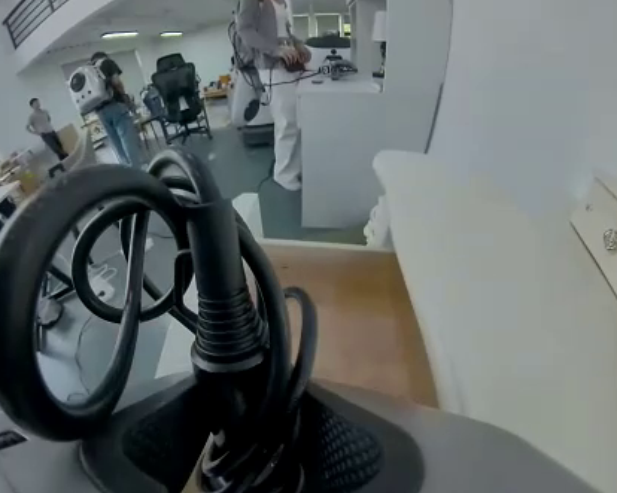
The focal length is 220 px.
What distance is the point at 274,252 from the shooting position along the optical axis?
283mm

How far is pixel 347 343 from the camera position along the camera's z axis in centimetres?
27.0

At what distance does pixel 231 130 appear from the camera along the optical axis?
272.4 cm

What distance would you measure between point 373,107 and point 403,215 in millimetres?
845

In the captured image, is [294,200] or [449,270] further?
[294,200]

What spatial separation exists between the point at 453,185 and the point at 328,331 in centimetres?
25.1

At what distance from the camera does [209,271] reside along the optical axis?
0.066 m

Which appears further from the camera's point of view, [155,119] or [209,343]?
[155,119]

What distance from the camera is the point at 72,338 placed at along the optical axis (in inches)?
29.57

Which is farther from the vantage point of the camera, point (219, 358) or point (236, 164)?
point (236, 164)

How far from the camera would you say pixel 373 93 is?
824mm

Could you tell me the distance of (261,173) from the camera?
1.854 meters

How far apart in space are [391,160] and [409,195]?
0.307 feet

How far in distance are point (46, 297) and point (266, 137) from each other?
7.591ft

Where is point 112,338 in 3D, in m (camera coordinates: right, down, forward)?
(-0.964, 0.474, 0.805)

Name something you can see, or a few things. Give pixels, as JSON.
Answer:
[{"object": "cord", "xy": [32, 294]}]

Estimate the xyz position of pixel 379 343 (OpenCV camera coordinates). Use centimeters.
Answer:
(9.1, 11.8, 27.0)

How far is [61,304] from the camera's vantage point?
868 mm
